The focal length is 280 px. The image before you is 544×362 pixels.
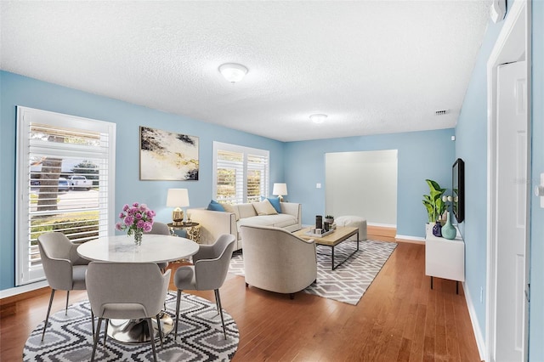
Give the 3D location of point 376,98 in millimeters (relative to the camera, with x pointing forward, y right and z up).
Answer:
(3904, 1481, 1157)

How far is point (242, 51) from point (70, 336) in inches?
113

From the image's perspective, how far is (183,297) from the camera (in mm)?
3139

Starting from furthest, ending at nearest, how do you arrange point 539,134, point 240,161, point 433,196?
point 240,161
point 433,196
point 539,134

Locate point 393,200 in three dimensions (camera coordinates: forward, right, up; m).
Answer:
(8.18, 3.61, -0.57)

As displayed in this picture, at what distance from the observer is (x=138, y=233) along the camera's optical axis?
2539 millimetres

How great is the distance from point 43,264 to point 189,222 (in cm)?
255

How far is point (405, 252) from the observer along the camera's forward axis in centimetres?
523

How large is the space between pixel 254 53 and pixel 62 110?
2.70 meters

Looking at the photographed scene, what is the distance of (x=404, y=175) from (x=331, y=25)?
5247 mm

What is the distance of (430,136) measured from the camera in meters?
6.18

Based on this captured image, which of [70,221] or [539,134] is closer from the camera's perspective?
[539,134]

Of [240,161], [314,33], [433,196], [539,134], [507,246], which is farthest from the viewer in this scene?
[240,161]

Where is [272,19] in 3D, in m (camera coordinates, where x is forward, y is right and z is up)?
(2.02, 0.00, 1.17)

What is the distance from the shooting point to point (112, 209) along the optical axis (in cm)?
400

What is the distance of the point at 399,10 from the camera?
1898 millimetres

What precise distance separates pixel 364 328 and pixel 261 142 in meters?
5.41

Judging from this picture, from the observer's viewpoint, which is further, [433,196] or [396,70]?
[433,196]

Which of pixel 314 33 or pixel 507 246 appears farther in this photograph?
pixel 314 33

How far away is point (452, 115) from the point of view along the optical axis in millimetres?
4820

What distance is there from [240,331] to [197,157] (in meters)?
3.65

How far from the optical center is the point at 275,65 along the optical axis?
2.82m

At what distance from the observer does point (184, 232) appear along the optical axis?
4.75 metres
